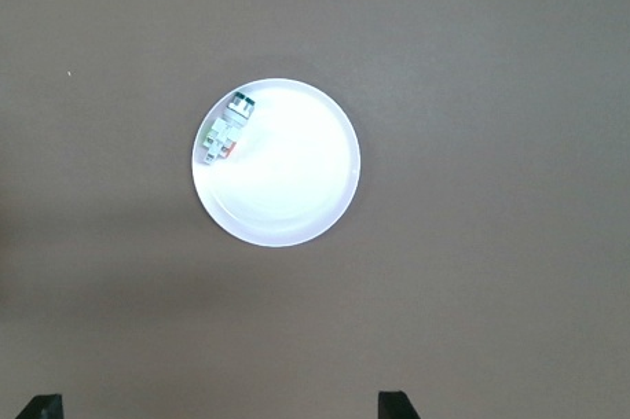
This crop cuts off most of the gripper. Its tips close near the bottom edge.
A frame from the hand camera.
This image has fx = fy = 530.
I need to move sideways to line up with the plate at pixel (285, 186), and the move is 4.8 cm right.
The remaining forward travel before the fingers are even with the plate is 44.5 cm.
